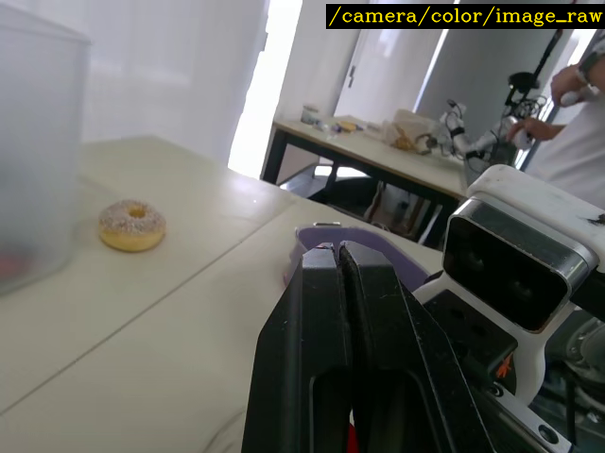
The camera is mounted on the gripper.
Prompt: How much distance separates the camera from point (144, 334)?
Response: Estimated at 13.1 inches.

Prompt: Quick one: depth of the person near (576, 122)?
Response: It's 37.6 inches away.

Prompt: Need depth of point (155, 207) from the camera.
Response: About 21.5 inches.

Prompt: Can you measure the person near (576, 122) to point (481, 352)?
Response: Somewhere around 43.1 inches.

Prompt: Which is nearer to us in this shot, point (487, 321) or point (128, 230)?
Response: Point (487, 321), by the look of it.

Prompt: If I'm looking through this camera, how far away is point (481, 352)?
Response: 5.3 inches.

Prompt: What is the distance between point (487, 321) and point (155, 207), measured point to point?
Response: About 19.7 inches apart.

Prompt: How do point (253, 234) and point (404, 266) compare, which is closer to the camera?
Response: Point (404, 266), I think.

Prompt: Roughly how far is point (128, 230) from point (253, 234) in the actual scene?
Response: Approximately 7.4 inches.

